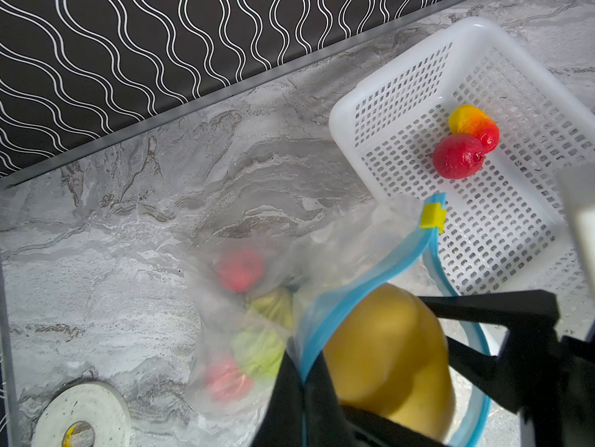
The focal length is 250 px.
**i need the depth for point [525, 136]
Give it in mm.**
331 mm

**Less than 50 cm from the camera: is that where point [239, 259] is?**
yes

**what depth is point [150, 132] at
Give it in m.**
0.423 m

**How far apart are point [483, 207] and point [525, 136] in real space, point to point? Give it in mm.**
104 mm

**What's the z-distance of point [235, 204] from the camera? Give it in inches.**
15.4 in

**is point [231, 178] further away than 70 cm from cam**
no

